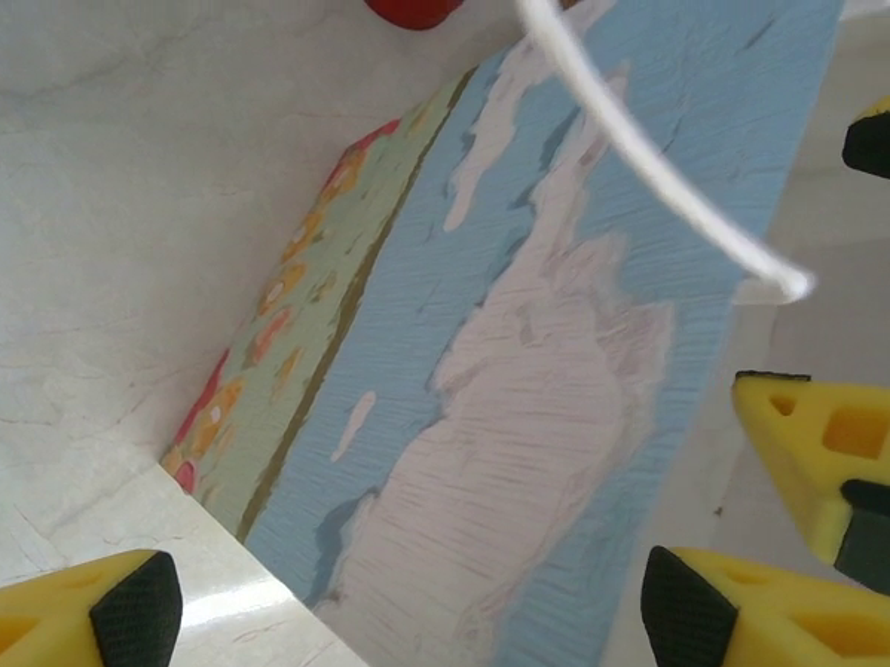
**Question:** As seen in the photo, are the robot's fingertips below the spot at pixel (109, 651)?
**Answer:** no

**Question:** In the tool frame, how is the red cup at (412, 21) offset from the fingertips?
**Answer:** right: 0.2 in, up: 4.0 in, forward: 13.7 in

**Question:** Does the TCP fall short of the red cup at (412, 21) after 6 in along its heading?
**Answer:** yes

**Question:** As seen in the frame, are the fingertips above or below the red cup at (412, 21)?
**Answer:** below

